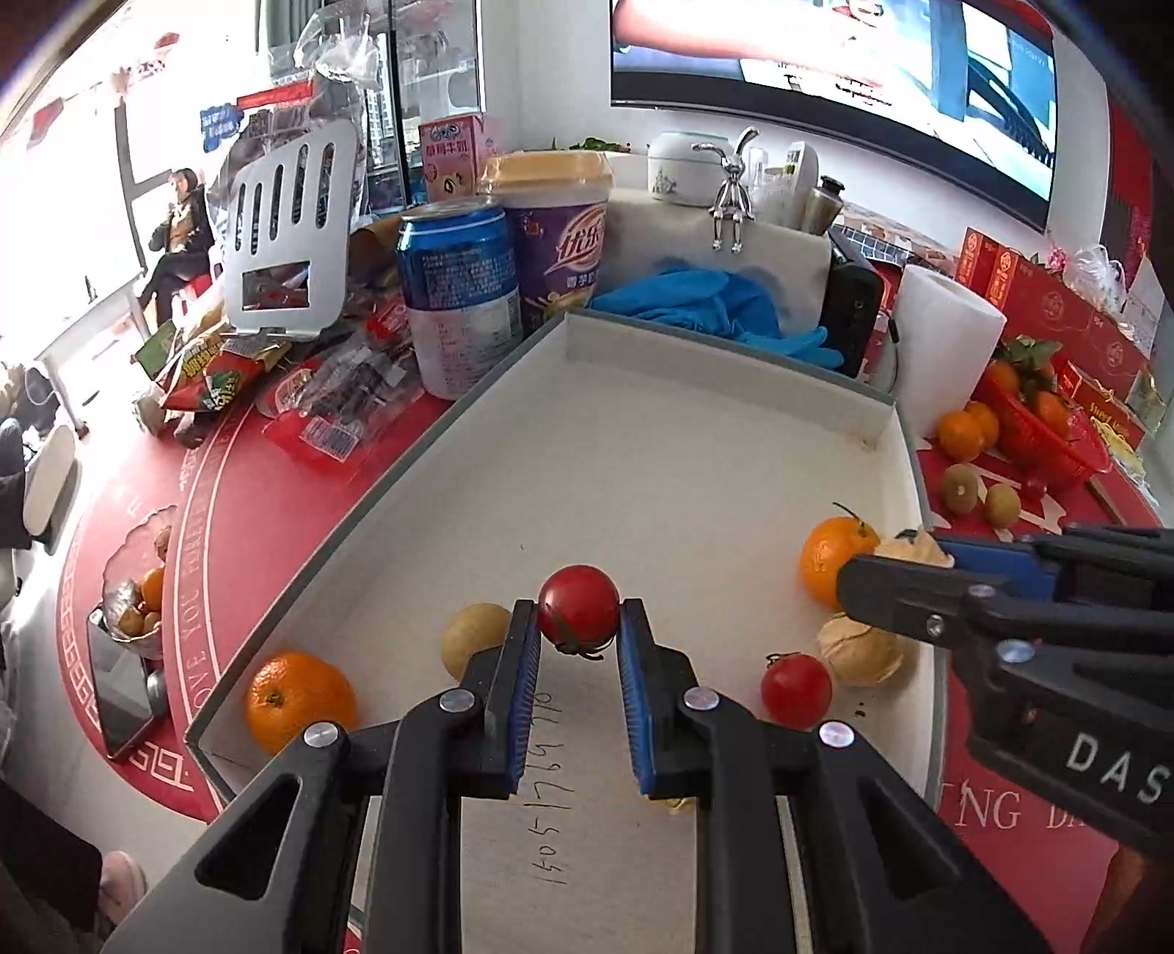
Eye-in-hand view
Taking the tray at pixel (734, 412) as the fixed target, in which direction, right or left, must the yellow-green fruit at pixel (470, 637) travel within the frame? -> Right
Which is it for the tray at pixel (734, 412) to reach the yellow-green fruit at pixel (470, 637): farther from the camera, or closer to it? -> Closer
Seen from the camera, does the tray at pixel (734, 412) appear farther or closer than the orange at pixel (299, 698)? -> Farther
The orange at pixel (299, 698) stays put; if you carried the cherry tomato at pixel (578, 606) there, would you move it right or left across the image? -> Left
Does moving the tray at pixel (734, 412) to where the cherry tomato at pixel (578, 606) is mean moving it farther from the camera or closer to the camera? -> Closer
